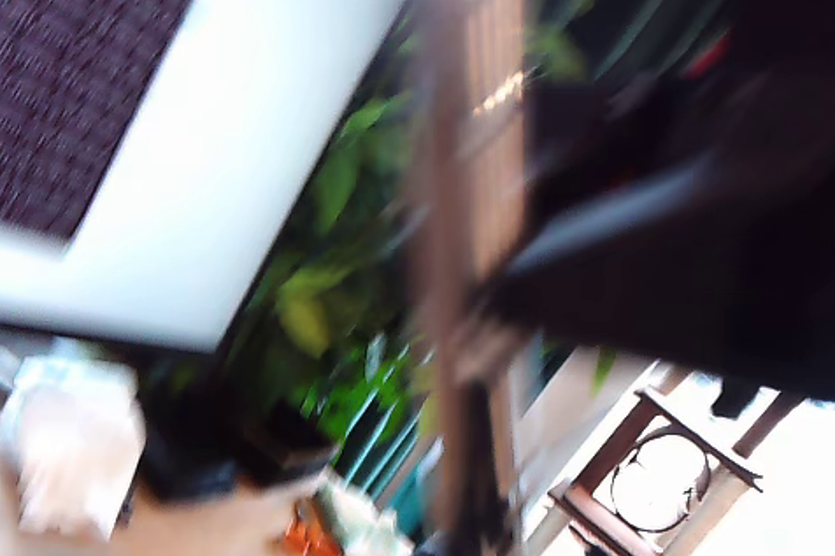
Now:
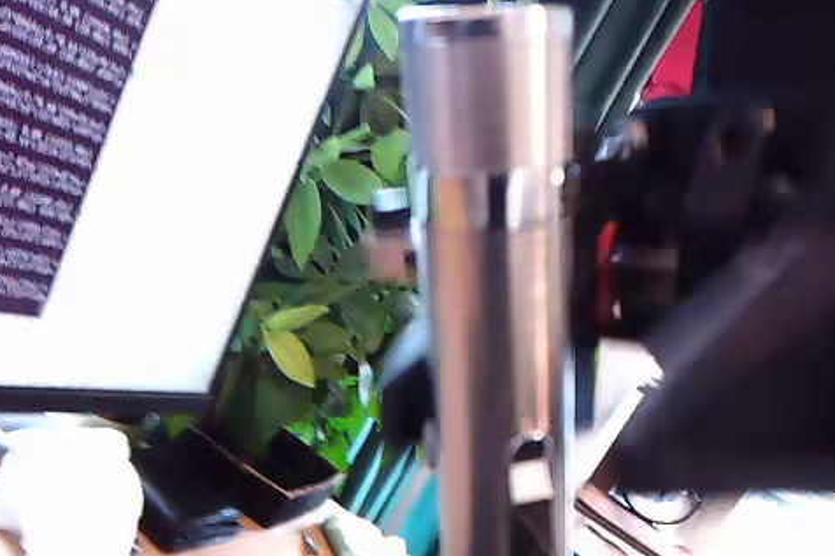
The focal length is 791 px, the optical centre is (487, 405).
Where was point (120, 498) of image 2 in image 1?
[118, 440]
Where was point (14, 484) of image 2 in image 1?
[17, 417]
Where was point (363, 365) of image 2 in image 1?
[375, 338]
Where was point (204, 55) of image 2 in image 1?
[253, 7]
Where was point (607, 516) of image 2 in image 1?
[593, 519]
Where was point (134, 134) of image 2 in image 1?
[175, 79]
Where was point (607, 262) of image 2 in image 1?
hidden
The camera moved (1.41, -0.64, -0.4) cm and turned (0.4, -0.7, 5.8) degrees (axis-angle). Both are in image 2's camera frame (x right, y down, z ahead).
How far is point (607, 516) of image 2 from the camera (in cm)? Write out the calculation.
Same point in image 1: (593, 519)
Lens distortion: small
Without the rotation = (593, 519) rotated by (-0.4, 0.7, -5.8) degrees = (614, 513)
Shift in x = 614 - 607 = 7 px, too small to triangulate
Depth by eye: about 220.0 cm
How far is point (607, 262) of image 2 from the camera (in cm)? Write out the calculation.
Same point in image 1: hidden, so can't triangulate
Depth by eye: about 16.2 cm
